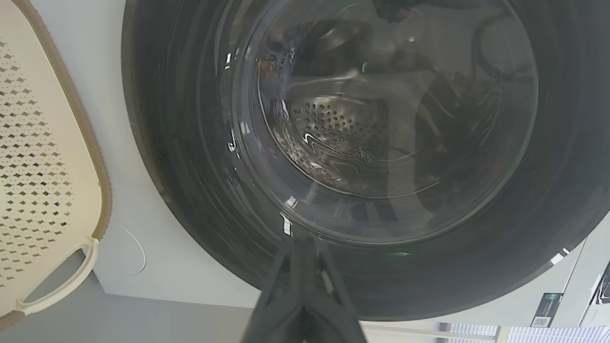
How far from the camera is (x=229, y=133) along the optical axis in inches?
14.93

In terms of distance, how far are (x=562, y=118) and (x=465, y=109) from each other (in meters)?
0.081

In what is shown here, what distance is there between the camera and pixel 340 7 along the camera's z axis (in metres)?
0.336

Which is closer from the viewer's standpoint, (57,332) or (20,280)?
(20,280)

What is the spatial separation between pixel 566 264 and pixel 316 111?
337mm

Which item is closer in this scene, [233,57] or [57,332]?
[233,57]

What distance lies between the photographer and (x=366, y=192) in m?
0.417

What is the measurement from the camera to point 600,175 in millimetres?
306

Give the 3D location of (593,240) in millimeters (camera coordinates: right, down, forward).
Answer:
(318, 76, 387)

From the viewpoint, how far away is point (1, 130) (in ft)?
1.361

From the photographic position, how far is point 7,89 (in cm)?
38.9

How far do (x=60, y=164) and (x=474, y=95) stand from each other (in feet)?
1.500

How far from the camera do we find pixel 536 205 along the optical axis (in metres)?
0.342

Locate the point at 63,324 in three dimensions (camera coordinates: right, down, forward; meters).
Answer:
(-0.348, 0.221, 0.517)

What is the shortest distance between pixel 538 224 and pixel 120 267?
1.776 feet

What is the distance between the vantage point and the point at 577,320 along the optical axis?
17.30 inches

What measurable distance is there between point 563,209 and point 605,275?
0.160 metres

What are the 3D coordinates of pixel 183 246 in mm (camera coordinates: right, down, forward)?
(-163, 102, 494)

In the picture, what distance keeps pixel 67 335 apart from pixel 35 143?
0.970ft

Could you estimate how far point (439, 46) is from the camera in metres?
0.335
